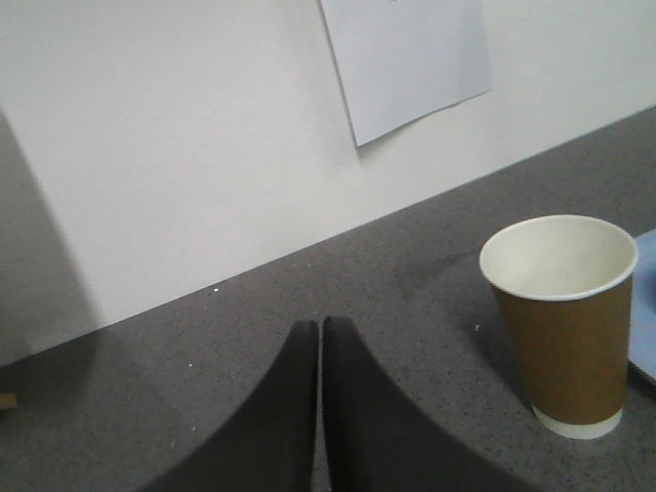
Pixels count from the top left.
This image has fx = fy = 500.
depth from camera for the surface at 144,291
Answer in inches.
It's 26.9 in away.
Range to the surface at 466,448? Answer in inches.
Around 2.7 in.
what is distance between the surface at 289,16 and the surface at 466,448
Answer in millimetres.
Approximately 581 mm.
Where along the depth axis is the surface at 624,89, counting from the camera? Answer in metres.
Close to 0.709 m.
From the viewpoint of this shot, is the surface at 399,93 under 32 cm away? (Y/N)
N
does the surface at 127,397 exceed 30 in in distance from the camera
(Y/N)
N
